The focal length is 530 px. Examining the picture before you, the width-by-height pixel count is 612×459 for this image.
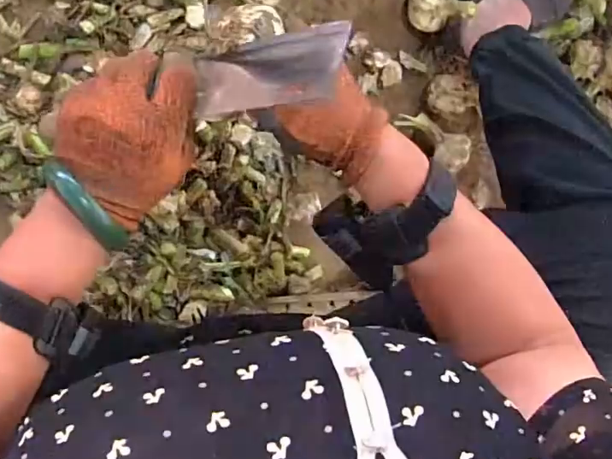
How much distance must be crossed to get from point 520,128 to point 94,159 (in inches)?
15.98

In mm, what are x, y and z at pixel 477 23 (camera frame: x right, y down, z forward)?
(218, -229, 565)

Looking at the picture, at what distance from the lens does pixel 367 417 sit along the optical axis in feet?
0.636

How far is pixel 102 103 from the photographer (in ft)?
0.908

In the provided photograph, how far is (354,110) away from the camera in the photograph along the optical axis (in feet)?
1.037

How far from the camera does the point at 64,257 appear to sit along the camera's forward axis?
28.9 cm

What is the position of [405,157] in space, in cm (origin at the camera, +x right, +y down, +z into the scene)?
(6.4, -4.3, 32.1)

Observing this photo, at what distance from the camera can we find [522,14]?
0.570 meters

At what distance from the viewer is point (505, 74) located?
50.9 centimetres

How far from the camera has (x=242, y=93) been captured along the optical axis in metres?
0.281

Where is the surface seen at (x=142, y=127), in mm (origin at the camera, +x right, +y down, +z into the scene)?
(-89, -57, 277)

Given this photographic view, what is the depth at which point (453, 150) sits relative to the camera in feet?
2.113

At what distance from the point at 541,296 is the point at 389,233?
4.40 inches

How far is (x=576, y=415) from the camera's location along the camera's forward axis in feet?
0.751
